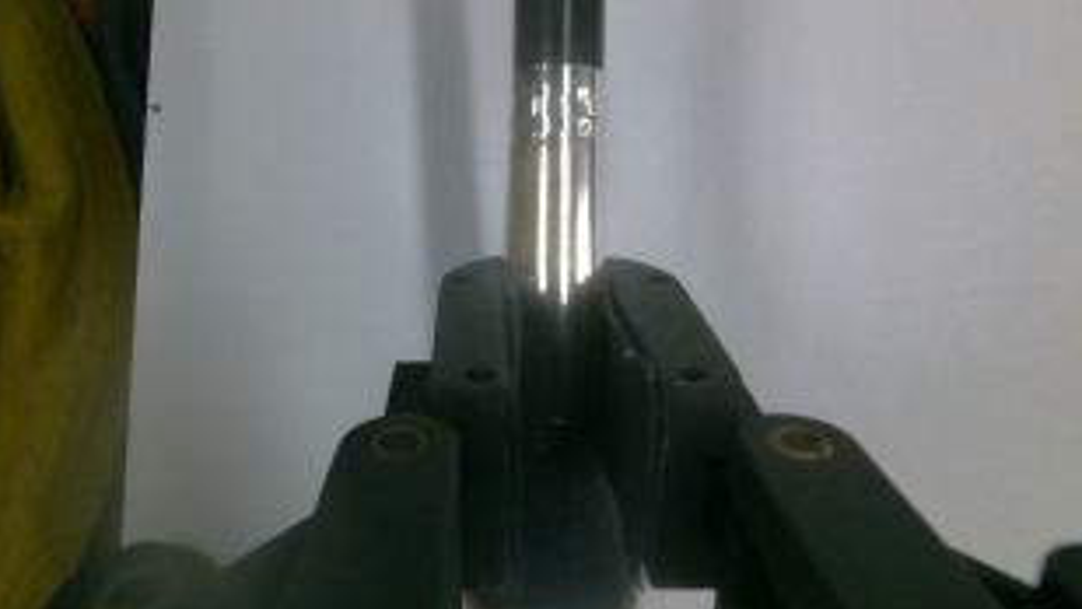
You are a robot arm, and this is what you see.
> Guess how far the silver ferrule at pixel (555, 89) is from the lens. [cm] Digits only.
8.3
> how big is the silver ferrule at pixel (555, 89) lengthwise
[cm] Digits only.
2.6
